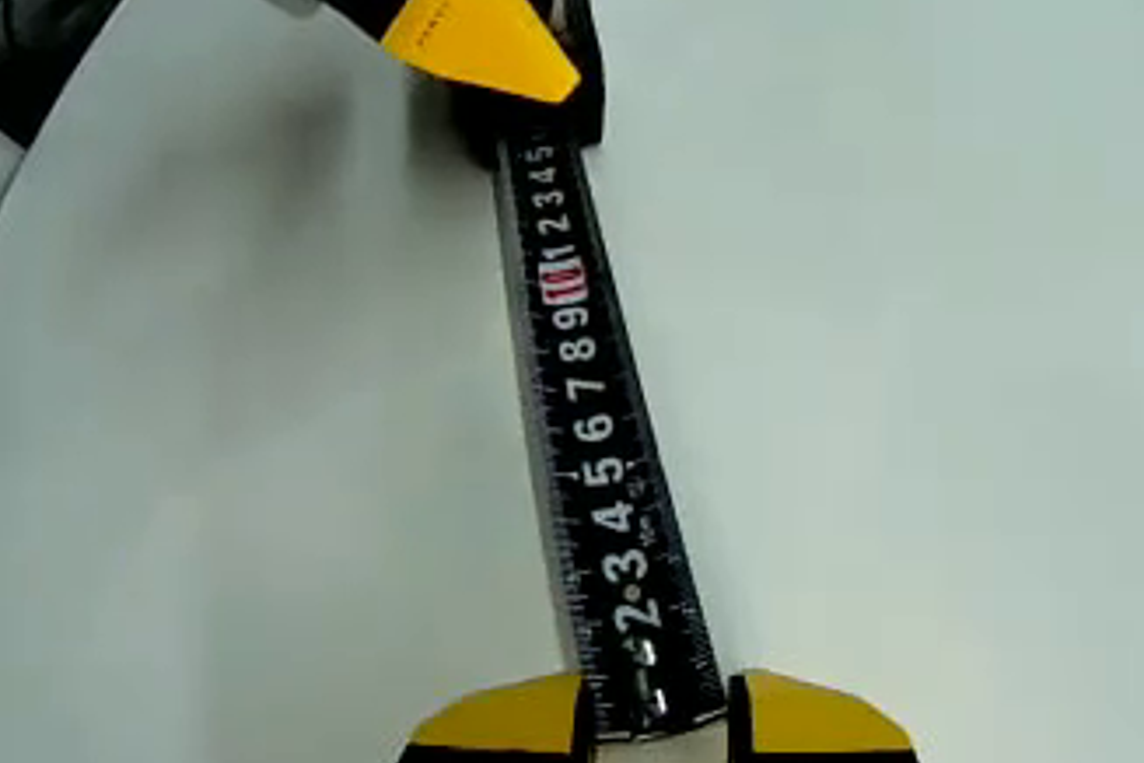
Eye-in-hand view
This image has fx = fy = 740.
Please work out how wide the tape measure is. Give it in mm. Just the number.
23
